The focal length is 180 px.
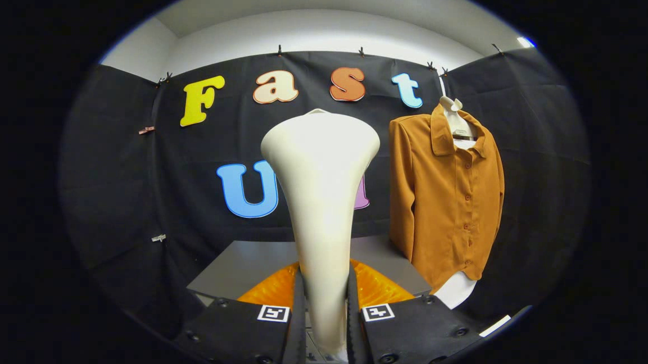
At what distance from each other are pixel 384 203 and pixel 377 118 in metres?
0.569

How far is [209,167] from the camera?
0.842m

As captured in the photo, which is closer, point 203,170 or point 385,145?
point 203,170

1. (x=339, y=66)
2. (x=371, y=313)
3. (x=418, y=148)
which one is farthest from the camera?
(x=339, y=66)

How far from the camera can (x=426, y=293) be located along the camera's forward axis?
270 millimetres

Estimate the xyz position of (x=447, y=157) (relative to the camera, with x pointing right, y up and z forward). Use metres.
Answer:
(0.329, 0.077, 0.410)

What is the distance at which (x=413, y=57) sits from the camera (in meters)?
1.003

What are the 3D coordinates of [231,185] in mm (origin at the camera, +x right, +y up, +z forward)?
(-484, -18, 876)

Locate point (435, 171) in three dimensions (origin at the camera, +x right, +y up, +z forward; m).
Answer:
(0.288, 0.033, 0.413)

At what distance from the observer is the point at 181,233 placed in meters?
0.837

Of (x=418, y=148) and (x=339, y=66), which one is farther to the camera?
(x=339, y=66)

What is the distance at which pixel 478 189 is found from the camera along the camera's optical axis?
0.413 m

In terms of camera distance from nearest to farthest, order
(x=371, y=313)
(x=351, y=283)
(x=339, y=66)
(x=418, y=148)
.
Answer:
(x=371, y=313), (x=351, y=283), (x=418, y=148), (x=339, y=66)

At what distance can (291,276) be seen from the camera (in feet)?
0.351

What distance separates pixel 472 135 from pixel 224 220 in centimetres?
119.5

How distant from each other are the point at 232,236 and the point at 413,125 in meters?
1.039

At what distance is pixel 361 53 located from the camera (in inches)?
36.41

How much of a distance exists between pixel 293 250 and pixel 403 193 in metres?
0.382

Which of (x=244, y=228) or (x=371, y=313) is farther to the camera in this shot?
(x=244, y=228)

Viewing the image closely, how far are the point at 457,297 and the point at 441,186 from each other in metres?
0.462

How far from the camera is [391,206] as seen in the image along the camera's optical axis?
501 millimetres

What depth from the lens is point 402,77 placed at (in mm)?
985

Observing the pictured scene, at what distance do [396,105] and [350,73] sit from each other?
36.3 centimetres
